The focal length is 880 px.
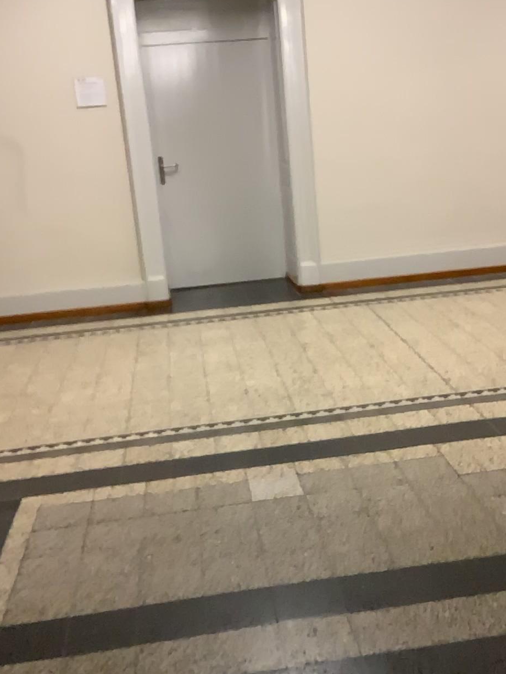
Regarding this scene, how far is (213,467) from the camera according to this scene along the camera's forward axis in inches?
146

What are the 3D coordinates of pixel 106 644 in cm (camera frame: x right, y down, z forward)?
(-41, 87, 253)

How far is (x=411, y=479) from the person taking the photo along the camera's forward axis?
340 centimetres

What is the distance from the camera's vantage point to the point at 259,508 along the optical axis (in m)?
3.29

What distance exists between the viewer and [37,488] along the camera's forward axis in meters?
3.64

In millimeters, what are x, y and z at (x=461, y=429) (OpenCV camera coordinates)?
(917, 411, 3842)

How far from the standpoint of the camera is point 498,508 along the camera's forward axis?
309 centimetres

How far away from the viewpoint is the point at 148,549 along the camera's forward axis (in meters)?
3.05

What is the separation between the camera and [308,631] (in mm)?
2494

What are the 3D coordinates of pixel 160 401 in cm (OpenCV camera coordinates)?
(-48, 33, 457)

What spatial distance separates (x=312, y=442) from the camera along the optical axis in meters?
3.87

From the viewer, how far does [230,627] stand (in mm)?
2559
